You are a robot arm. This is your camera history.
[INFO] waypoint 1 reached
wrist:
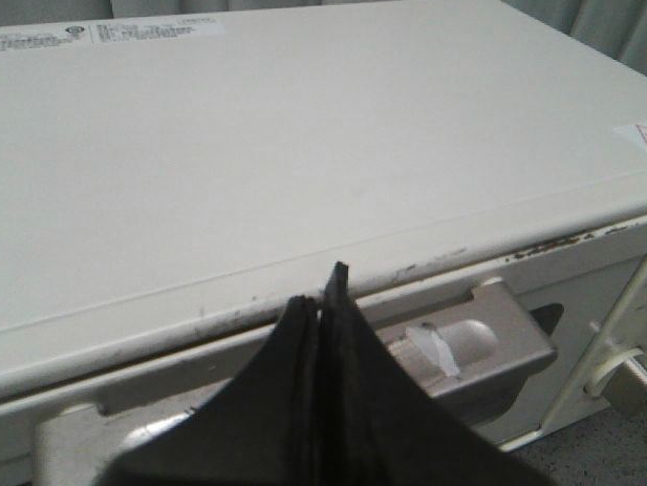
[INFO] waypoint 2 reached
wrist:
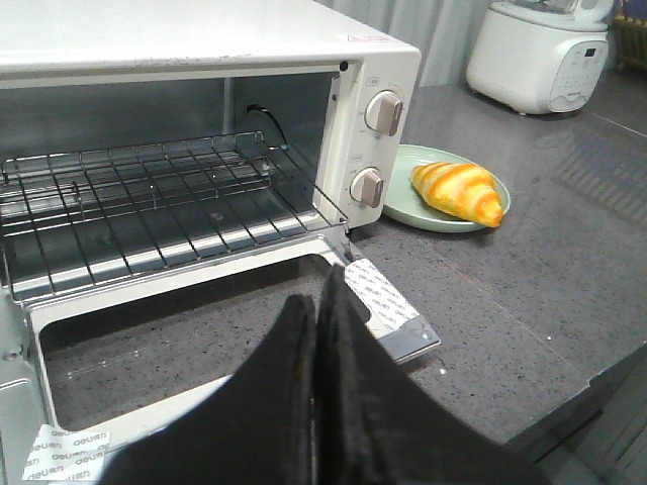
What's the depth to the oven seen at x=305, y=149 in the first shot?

About 18.5 cm.

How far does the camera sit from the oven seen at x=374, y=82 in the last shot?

About 41.0 cm.

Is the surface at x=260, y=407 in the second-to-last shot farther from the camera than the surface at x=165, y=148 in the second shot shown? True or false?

False.

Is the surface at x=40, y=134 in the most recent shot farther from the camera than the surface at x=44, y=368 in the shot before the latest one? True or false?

True.

